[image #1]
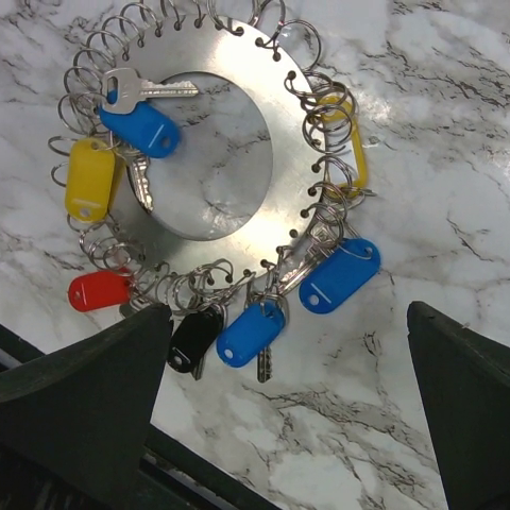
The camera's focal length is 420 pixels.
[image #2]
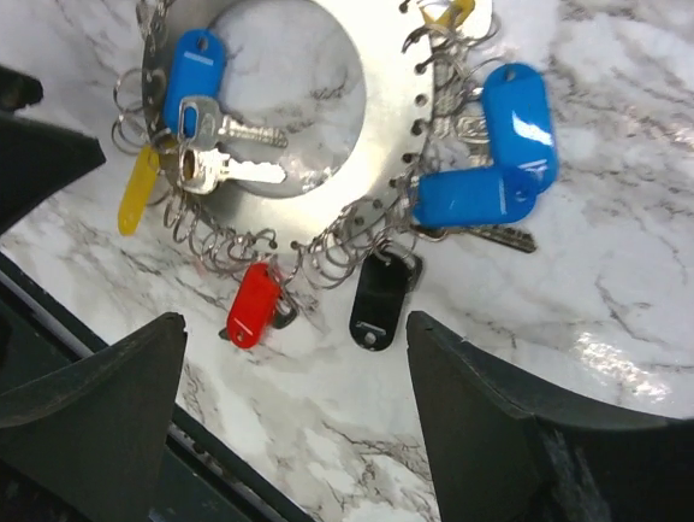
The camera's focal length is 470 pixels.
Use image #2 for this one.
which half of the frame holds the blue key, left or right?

right

